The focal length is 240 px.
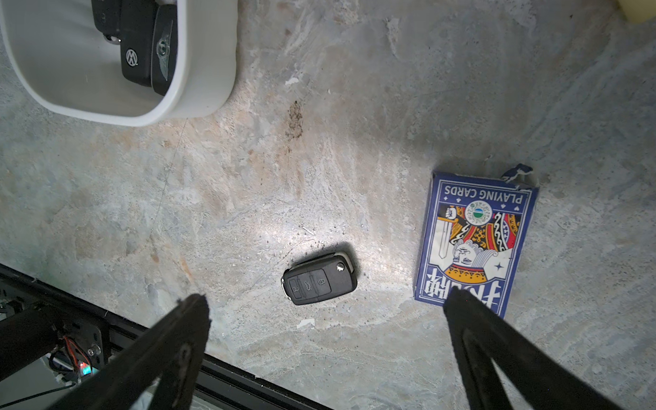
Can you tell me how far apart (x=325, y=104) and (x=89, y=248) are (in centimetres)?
31.9

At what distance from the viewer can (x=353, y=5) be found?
17.4 centimetres

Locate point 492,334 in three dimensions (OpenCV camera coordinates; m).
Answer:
(0.048, 0.035, 0.071)

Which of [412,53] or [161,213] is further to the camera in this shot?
[161,213]

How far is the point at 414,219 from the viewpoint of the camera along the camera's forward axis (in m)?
0.19

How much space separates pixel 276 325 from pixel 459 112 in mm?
230

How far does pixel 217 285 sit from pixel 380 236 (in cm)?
16.8

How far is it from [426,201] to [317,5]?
16.1 centimetres

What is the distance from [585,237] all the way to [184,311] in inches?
9.31

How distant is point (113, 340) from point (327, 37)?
1.336ft

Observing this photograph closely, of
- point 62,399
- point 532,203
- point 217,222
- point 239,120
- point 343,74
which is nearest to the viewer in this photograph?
point 62,399

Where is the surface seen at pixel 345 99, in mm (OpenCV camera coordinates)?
(14, -77, 185)

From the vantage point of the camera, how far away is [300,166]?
202 mm

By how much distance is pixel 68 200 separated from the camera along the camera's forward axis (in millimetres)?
278

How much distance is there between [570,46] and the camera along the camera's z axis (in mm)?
149

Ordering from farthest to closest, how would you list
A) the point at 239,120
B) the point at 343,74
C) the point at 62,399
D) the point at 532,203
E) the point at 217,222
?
the point at 217,222 → the point at 239,120 → the point at 343,74 → the point at 532,203 → the point at 62,399

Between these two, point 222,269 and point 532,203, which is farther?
point 222,269

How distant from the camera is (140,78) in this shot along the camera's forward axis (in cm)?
21.0

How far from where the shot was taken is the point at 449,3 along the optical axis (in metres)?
0.16

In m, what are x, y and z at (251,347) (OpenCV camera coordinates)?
(-0.076, 0.133, 0.243)

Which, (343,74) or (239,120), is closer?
(343,74)

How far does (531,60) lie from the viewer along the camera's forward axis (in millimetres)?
155

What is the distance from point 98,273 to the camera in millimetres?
283
